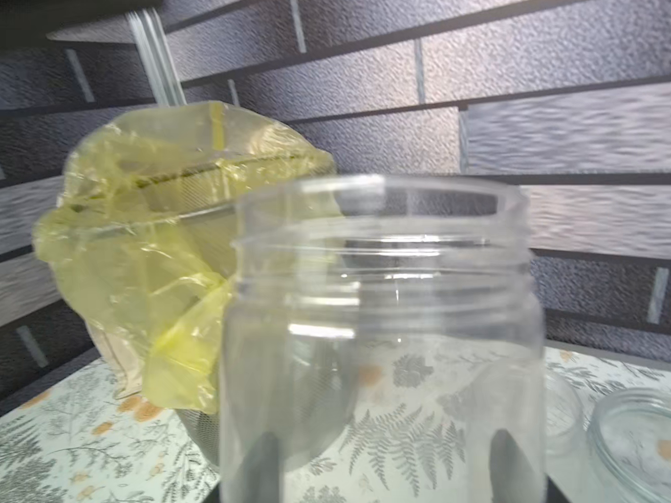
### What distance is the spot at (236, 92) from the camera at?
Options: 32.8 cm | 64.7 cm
64.7 cm

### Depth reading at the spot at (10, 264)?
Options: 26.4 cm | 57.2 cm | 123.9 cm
57.2 cm

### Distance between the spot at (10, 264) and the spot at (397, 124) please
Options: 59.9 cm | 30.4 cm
59.9 cm

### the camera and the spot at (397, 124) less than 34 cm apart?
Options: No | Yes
No

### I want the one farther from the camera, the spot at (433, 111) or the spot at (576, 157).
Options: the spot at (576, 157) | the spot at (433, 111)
the spot at (433, 111)

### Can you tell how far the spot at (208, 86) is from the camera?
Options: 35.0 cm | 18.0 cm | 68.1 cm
68.1 cm

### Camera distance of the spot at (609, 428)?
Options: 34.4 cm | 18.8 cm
18.8 cm

